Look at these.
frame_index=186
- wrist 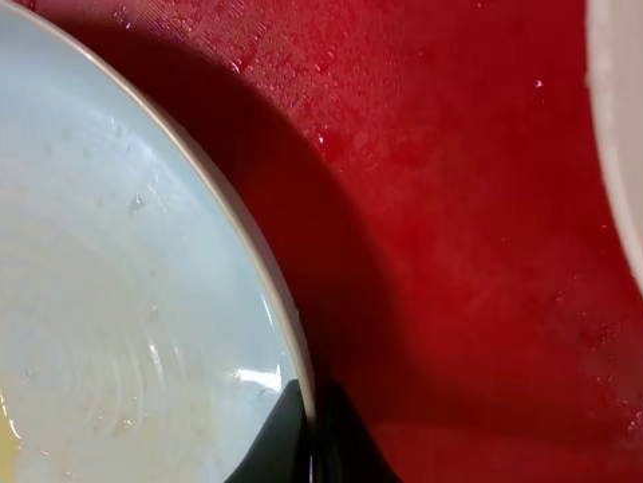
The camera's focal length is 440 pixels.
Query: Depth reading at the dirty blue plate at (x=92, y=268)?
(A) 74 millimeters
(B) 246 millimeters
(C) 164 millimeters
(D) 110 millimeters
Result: D
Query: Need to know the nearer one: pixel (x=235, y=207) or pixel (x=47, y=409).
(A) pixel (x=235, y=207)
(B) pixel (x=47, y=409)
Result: A
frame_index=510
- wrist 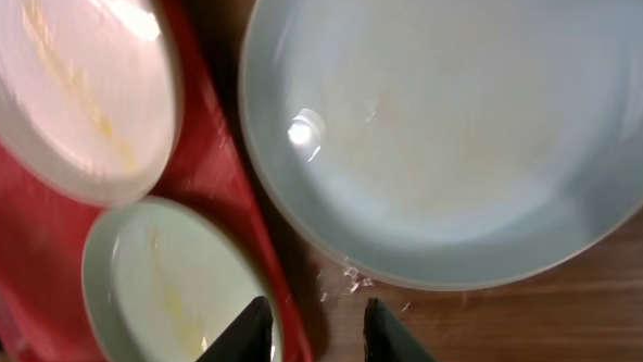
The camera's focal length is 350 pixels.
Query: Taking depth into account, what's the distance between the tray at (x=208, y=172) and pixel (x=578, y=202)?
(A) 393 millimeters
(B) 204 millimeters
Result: B
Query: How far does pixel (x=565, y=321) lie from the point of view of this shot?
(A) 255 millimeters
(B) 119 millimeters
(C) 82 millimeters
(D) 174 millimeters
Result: D
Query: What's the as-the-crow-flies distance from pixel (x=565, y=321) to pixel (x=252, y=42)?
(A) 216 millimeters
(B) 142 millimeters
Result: A
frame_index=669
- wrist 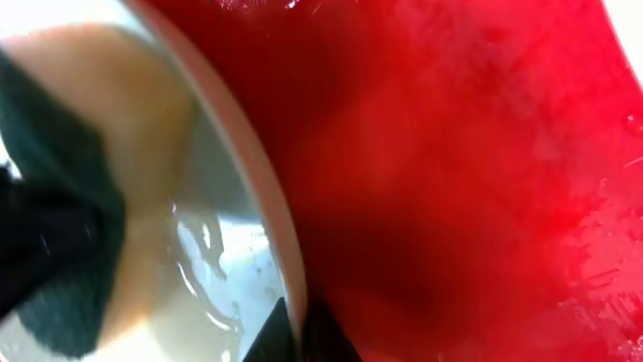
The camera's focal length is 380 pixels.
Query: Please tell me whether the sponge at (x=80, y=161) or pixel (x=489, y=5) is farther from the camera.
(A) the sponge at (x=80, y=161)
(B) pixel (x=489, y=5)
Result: A
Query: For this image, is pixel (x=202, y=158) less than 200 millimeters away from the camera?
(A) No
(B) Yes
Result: B
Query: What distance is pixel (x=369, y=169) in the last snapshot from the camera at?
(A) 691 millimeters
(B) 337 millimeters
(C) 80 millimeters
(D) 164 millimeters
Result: C
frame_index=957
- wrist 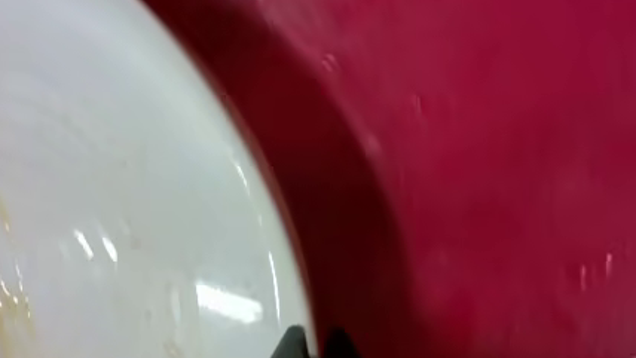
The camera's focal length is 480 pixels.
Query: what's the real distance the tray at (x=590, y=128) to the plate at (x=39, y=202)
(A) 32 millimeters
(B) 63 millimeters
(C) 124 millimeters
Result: C
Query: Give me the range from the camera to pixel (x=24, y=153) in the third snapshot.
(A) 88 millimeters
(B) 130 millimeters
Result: A
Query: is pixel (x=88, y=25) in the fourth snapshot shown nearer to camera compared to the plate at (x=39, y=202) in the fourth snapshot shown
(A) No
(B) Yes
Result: B
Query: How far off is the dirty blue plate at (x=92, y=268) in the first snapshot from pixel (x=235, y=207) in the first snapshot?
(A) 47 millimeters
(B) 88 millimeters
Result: A
